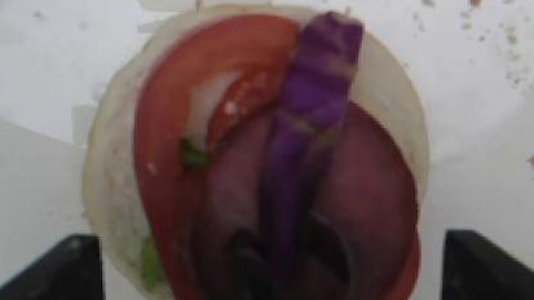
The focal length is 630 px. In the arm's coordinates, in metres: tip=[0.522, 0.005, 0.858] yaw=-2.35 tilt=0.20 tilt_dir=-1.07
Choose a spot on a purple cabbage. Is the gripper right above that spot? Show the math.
Purple cabbage: pixel (295, 268)
Spot straight below the gripper: (266, 234)
Gap right in the image ≈ 0.006 m
Gap up in the image ≈ -0.008 m
Image right, in the arm's axes = (cos(yaw), sin(yaw)) = (cos(-2.35), sin(-2.35)) = (-0.703, -0.711)
Image up, in the arm's axes = (-sin(yaw), cos(yaw)) = (0.711, -0.703)
Move = gap right · image right + gap up · image up = 0.006 · (-0.703, -0.711) + (-0.008) · (0.711, -0.703) = (-0.010, 0.001) m
Target = tip + move = (0.522, 0.005) + (-0.010, 0.001) = (0.512, 0.006) m
Length of the move = √((-0.010)² + 0.001²) = 0.010 m
Lined up (within 0.02 m)? 0.010 < 0.02, so yes
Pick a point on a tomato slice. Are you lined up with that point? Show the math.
Tomato slice: pixel (255, 91)
Spot straight below the gripper: (266, 234)
Gap right in the image ≈ -0.001 m
Gap up in the image ≈ 0.031 m
Image right, in the arm's axes = (cos(yaw), sin(yaw)) = (cos(-2.35), sin(-2.35)) = (-0.703, -0.711)
Image up, in the arm's axes = (-sin(yaw), cos(yaw)) = (0.711, -0.703)
Move = gap right · image right + gap up · image up = -0.001 · (-0.703, -0.711) + 0.031 · (0.711, -0.703) = (0.023, -0.021) m
Target = tip + move = (0.522, 0.005) + (0.023, -0.021) = (0.545, -0.016) m
Length of the move = √(0.023² + (-0.021)²) = 0.031 m
Lined up (within 0.02 m)? 0.031 ≥ 0.02, so no
